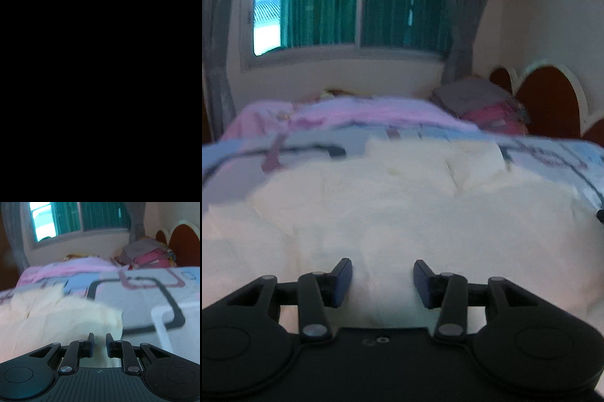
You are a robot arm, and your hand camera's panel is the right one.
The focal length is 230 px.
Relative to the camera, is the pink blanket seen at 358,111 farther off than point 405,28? No.
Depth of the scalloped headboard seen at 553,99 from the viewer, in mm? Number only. 1167
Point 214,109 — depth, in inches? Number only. 45.7
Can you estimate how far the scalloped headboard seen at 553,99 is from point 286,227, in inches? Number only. 63.6
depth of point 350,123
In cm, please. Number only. 57.1
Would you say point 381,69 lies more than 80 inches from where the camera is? No.
